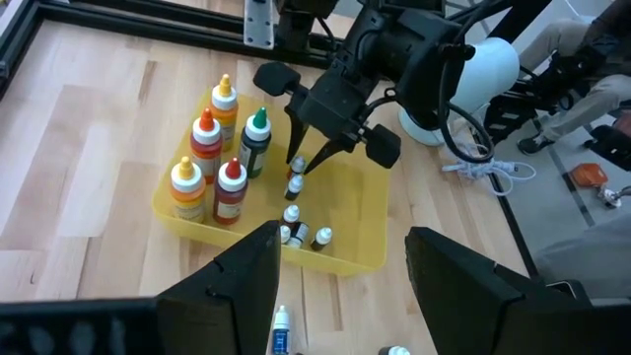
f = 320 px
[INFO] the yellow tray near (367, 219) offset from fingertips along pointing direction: 30.1cm
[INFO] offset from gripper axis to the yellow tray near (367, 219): right by 5.6cm / down by 14.6cm
